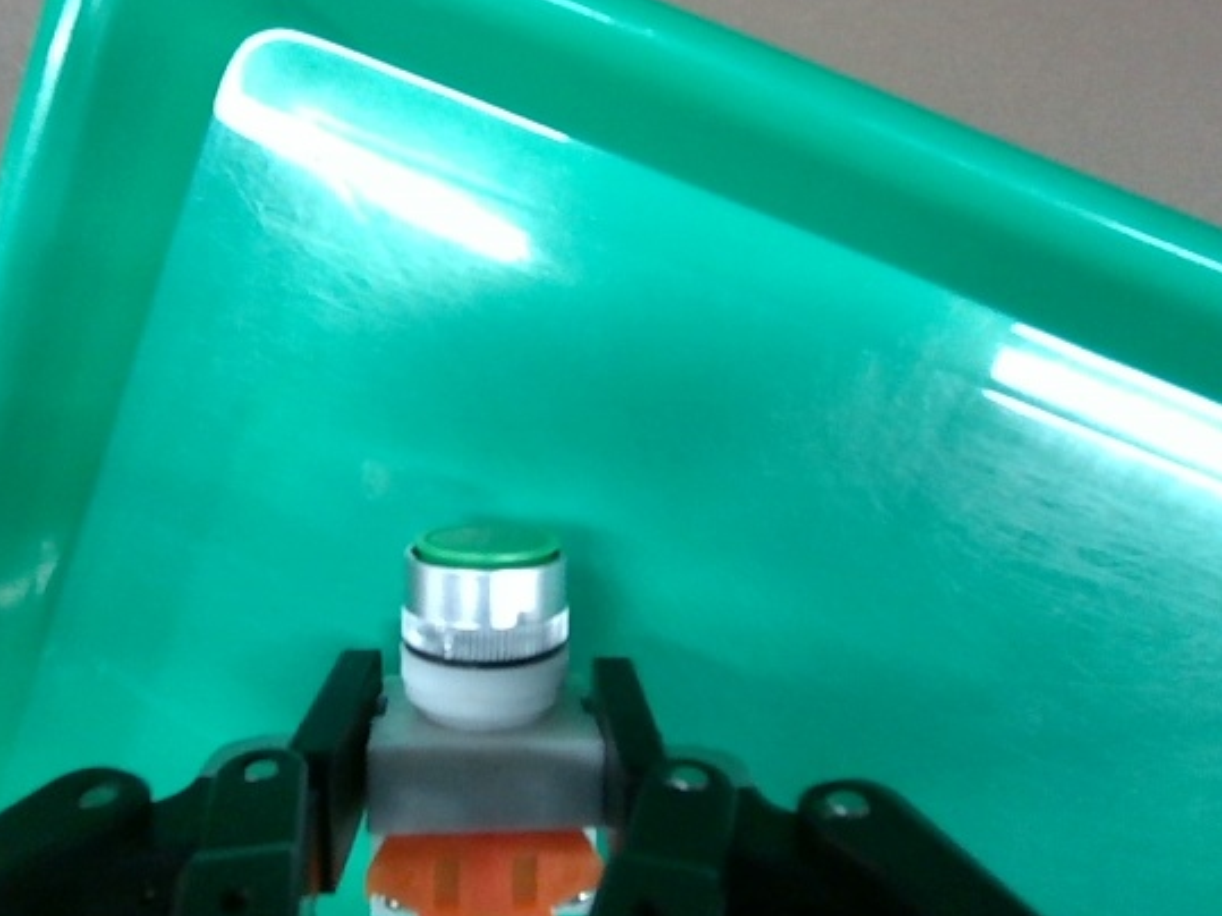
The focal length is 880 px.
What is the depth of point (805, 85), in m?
0.13
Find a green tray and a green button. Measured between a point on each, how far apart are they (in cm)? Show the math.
Green tray: at (395, 227), depth ~ 16.2 cm
Green button: at (461, 545), depth ~ 14.8 cm
Difference in the image plane ~ 5.8 cm
Depth difference = 16.2 - 14.8 = 1.4 cm
Total distance = sqrt(difference in the image plane**2 + depth difference**2) = sqrt(5.8**2 + 1.4**2) = 6.0 cm
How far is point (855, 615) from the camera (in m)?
0.17
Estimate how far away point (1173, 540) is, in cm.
16.4
